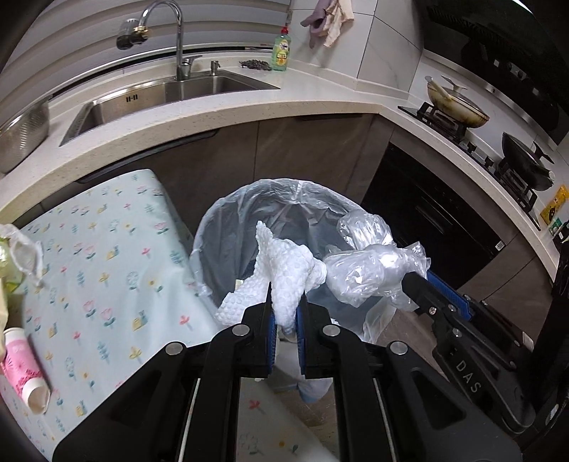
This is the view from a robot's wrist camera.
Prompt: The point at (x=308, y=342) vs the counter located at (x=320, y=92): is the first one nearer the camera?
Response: Yes.

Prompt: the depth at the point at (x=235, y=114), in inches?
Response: 15.0 inches.

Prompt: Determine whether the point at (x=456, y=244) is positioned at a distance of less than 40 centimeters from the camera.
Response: No.

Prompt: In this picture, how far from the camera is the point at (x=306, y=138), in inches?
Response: 23.0 inches.

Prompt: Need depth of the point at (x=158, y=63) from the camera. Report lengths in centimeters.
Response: 55.7 centimeters.

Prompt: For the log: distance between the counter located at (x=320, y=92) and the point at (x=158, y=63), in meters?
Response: 0.642 meters.

